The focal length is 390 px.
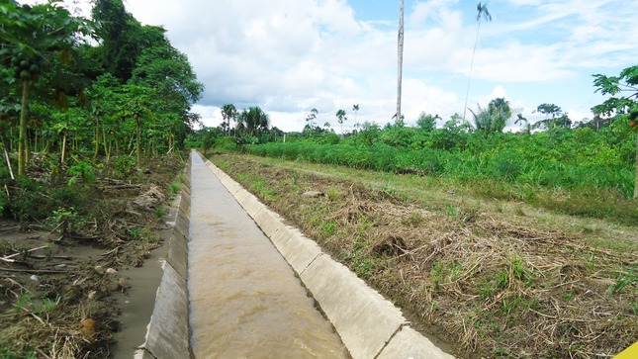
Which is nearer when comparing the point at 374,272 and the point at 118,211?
the point at 374,272

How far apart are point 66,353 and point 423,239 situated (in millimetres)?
3514

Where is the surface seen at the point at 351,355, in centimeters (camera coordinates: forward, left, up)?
(370, -31, -166)

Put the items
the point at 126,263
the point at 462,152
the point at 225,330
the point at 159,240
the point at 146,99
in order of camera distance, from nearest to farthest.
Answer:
1. the point at 225,330
2. the point at 126,263
3. the point at 159,240
4. the point at 146,99
5. the point at 462,152

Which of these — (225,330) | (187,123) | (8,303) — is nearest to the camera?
(8,303)

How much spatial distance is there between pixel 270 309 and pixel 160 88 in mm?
26791

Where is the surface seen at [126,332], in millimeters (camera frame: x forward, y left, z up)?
(3199, 1575, -1252)

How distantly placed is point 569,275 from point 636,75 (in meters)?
5.52

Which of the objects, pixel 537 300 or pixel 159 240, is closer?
pixel 537 300

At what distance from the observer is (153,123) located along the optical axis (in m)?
14.3

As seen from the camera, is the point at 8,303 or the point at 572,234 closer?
the point at 8,303

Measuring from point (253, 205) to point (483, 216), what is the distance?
21.9 ft

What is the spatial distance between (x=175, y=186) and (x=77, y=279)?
331 inches

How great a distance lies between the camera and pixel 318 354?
3.70 m

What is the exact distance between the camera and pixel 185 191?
13.3 metres

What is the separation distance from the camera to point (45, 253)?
164 inches

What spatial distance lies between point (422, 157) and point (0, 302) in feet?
38.6

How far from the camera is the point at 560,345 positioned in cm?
267

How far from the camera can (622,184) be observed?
7781 mm

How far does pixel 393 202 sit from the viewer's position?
7039 mm

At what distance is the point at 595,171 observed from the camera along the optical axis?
842 centimetres

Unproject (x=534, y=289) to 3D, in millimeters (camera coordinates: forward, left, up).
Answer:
(3219, -1772, -902)

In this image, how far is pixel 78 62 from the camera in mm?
4691
